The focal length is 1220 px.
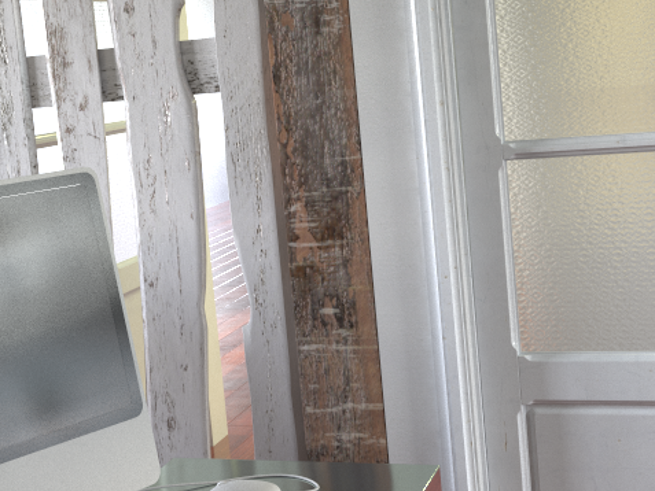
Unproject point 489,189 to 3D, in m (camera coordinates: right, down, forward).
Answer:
(0.32, -0.11, 2.45)

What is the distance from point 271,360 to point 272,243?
26cm

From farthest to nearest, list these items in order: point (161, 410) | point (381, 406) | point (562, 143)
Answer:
point (161, 410) → point (381, 406) → point (562, 143)

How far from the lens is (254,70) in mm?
2557

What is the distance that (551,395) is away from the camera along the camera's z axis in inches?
97.9

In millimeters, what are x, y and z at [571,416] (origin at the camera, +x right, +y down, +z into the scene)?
(490, 341, 2493)

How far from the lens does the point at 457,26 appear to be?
2412mm

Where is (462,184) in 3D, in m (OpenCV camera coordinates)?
(0.27, -0.12, 2.46)

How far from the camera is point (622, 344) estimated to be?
2442 mm

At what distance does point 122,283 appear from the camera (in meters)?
3.90

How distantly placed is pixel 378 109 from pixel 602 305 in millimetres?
589

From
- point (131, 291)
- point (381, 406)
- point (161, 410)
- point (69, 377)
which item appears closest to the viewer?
point (69, 377)

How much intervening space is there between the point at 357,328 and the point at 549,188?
1.60 feet

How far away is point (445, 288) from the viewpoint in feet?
8.01

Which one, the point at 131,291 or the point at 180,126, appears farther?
the point at 131,291

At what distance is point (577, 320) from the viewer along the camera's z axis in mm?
2462

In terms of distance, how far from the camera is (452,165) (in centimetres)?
242

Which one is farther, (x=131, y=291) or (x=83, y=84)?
(x=131, y=291)

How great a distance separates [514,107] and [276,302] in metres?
0.66

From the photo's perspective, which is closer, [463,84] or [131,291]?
[463,84]

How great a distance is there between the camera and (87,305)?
1.54m

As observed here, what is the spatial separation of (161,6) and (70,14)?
223 mm

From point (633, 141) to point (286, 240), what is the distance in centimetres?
75
